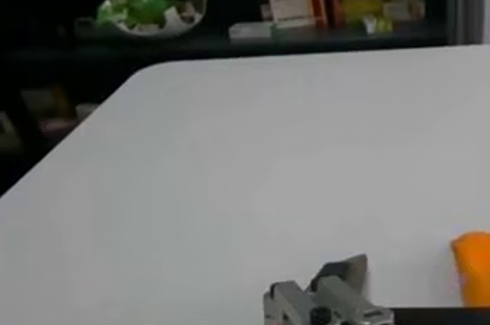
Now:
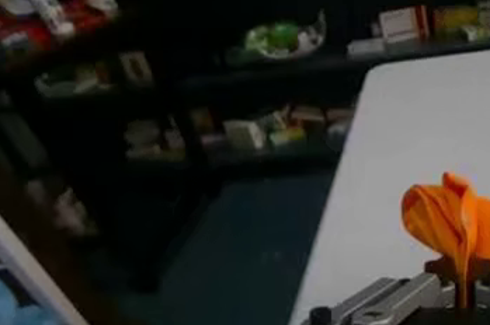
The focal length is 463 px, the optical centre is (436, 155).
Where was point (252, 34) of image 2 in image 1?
[106, 3]
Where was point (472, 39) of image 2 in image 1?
[371, 32]
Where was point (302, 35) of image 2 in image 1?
[170, 11]
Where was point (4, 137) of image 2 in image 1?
out of view
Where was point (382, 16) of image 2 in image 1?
out of view
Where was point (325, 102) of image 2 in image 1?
hidden
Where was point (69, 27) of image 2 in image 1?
out of view
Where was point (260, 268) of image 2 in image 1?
hidden
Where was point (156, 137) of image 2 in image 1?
out of view
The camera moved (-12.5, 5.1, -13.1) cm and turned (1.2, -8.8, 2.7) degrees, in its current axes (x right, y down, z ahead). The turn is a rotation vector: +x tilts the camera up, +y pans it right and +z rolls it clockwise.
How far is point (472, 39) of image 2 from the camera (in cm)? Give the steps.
In image 1: (371, 32)
Lens distortion: small
With the camera's turn undone = (371, 32) rotated by (-1.2, 8.8, -2.7) degrees = (437, 45)
Disparity in x = 437 - 472 = -35 px
Pixels from centre = 437 - 436 = 1 px
Depth = (focal length · move right - pixels from centre · move ahead) / disparity = (463 · (-12.5) - 1 · (-13.1)) / (-35) = (-5787.5 - (-13.1)) / (-35) = -5774.4 / (-35) = 165.0 cm
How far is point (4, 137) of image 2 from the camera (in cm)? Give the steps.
In image 1: out of view, so can't triangulate
Depth ≈ 186.0 cm
